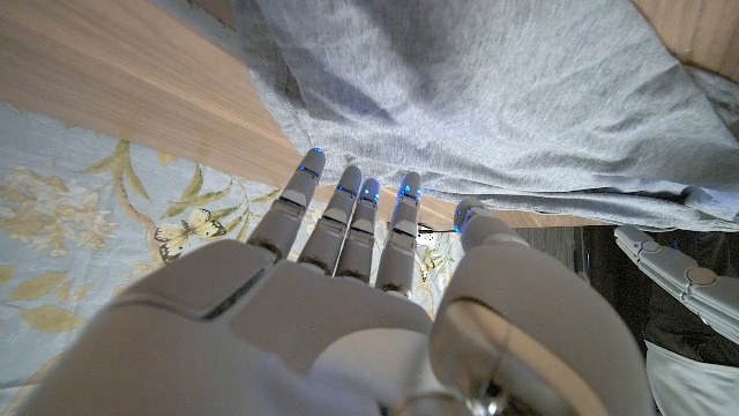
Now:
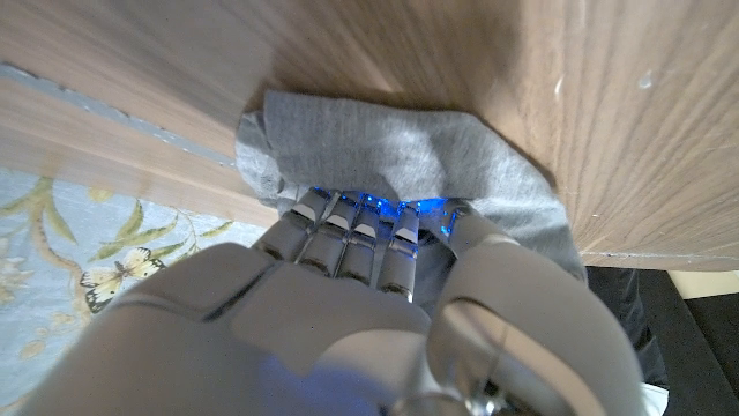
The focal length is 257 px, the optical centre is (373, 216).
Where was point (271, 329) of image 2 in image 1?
moved
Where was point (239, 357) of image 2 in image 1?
moved
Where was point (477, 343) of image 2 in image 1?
moved
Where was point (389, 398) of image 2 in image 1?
moved
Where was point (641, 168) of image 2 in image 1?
out of view
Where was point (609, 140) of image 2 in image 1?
out of view
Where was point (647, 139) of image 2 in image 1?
out of view
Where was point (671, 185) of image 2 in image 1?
out of view
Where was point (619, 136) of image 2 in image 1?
out of view
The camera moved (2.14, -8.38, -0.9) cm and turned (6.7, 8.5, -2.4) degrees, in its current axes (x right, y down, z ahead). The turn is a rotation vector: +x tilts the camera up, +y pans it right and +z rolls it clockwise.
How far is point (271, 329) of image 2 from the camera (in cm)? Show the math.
Match in image 1: it moved, so can't triangulate
Depth ≈ 5.8 cm
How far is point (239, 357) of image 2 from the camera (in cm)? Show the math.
Match in image 1: it moved, so can't triangulate
Depth ≈ 5.3 cm
